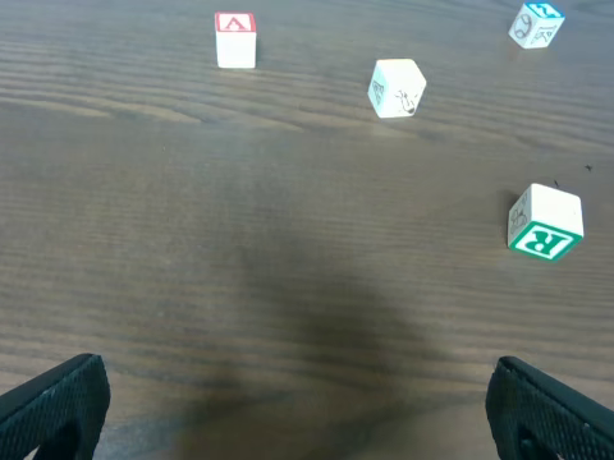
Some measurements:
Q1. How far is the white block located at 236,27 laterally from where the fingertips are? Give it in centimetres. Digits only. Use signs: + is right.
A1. -4.4

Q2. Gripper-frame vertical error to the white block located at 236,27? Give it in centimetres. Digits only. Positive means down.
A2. -7.3

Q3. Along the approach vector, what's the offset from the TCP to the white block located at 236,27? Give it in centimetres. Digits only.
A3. 27.6

